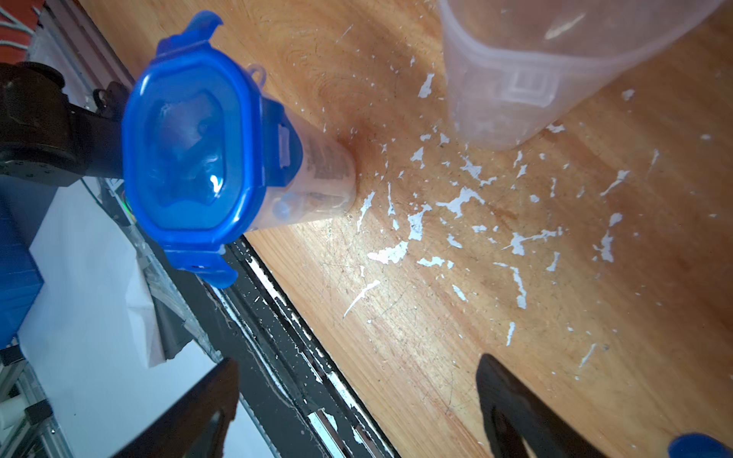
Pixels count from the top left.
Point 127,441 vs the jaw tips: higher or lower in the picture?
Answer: lower
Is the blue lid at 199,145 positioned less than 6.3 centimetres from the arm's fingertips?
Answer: no
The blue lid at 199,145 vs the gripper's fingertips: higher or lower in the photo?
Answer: higher
